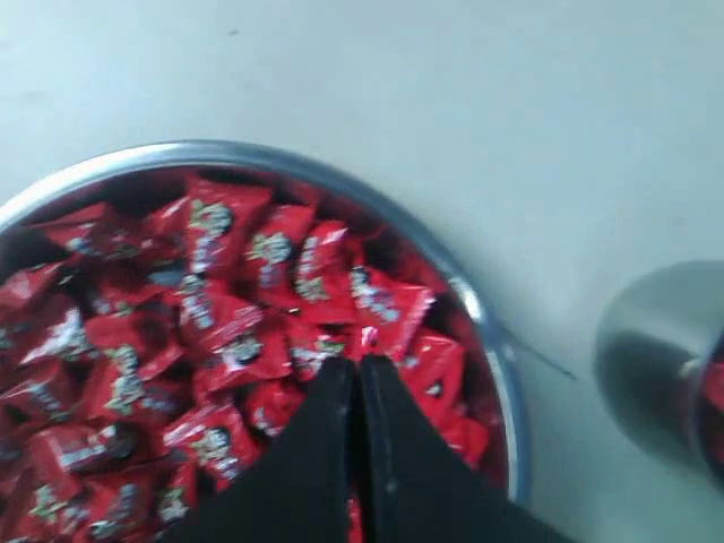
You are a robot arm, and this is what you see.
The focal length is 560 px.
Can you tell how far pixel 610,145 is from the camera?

22.4 centimetres

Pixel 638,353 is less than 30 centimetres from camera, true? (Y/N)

Y

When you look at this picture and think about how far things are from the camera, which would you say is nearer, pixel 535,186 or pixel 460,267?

Pixel 460,267

